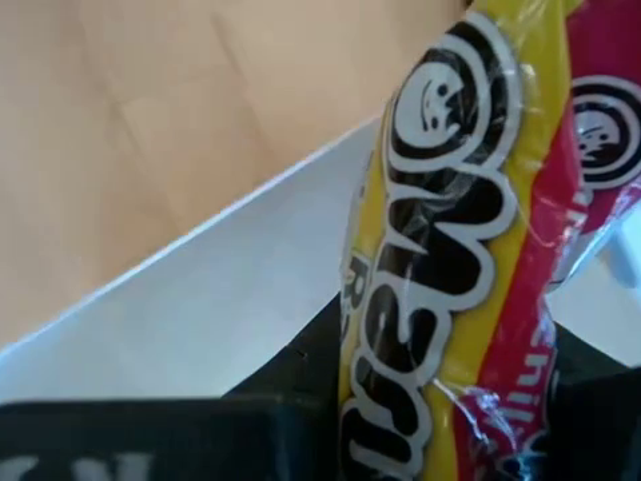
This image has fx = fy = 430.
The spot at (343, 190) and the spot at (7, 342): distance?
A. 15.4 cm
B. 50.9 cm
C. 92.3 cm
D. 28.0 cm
A. 15.4 cm
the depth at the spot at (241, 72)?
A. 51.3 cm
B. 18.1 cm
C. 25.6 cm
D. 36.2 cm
B. 18.1 cm
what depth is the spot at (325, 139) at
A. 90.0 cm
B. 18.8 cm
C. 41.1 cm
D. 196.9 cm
B. 18.8 cm
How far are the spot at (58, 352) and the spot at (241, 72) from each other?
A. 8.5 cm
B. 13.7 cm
B. 13.7 cm
